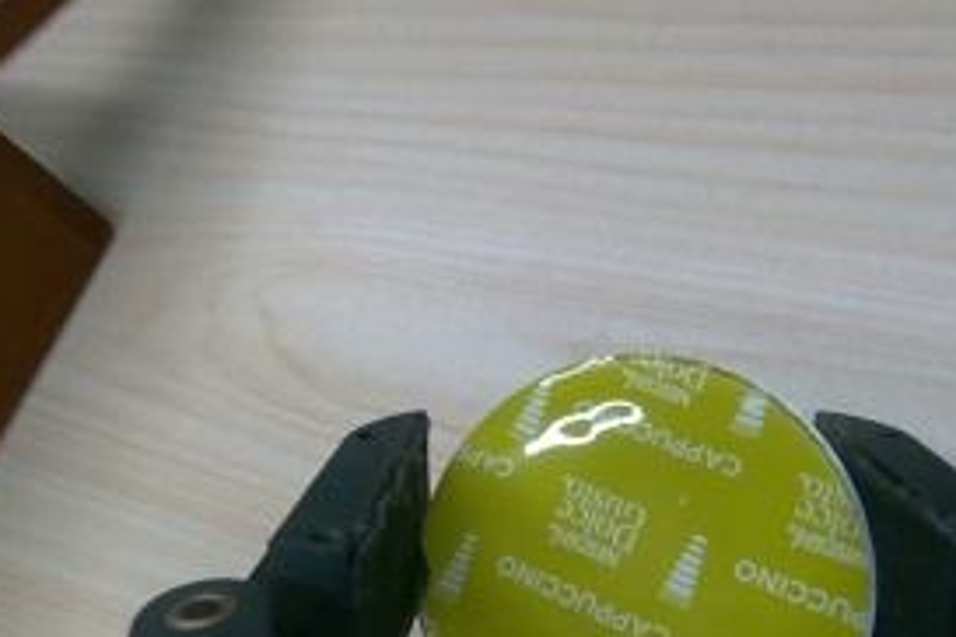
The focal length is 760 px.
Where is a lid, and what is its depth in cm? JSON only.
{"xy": [649, 600], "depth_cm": 7.9}
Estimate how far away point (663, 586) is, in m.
0.079
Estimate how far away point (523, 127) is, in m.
0.169
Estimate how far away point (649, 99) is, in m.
0.164
